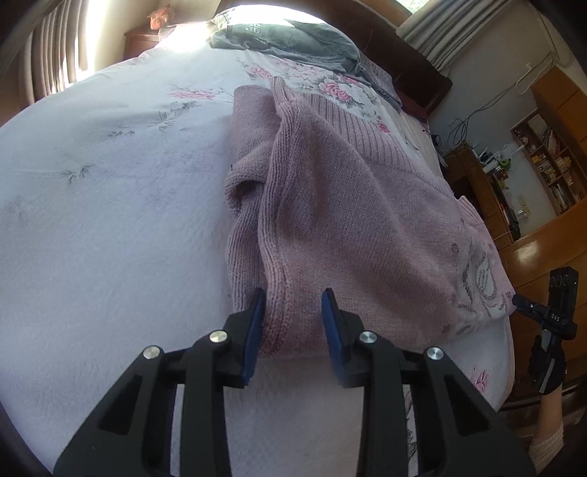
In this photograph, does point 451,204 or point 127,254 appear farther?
point 451,204

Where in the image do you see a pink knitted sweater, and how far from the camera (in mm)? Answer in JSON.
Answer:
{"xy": [349, 205], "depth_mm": 157}

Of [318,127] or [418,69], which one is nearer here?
[318,127]

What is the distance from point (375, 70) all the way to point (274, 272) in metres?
1.617

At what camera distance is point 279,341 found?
0.348ft

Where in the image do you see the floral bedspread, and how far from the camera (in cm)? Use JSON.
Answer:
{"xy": [109, 205], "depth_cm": 13.6}

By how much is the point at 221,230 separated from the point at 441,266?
0.208 meters

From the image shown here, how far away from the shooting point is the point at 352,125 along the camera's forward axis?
0.202 meters

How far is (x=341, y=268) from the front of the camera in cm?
14.9

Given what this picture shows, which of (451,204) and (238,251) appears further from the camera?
(451,204)

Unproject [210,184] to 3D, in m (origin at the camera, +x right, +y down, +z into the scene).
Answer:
(-0.067, -0.045, 0.166)

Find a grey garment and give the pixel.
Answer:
[286, 40]

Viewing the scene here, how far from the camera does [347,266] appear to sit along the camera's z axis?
0.497 ft

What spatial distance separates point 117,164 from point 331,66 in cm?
103.8

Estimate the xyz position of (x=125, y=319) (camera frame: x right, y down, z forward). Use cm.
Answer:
(-10.2, 4.7, 10.1)

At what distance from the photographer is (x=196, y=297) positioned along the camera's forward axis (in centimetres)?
12.3

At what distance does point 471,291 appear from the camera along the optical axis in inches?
8.36

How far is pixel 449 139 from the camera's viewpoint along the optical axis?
69.85 inches

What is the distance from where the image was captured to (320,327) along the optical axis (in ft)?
0.392

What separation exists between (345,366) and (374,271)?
0.102 m
